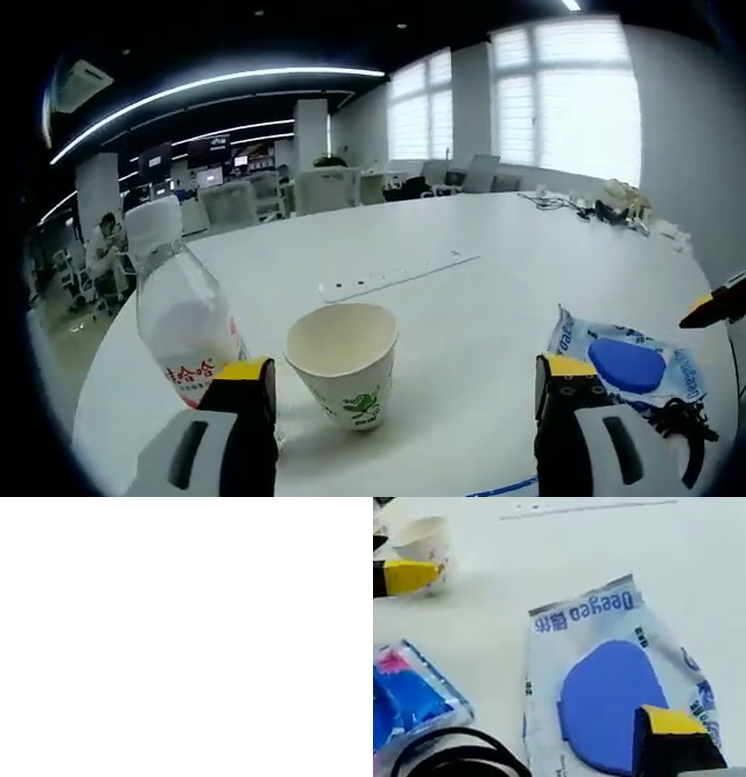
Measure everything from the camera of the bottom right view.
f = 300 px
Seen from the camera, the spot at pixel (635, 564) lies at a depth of 12.7 inches.
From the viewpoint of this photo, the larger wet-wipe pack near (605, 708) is 8.0 inches away.
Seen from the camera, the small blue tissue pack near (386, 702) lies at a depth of 8.4 inches.
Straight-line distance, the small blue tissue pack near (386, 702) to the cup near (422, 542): 7.0 inches.
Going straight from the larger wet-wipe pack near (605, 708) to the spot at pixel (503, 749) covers 2.9 inches.
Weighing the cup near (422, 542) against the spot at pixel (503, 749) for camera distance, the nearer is the spot at pixel (503, 749).
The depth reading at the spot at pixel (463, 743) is 8.3 inches.
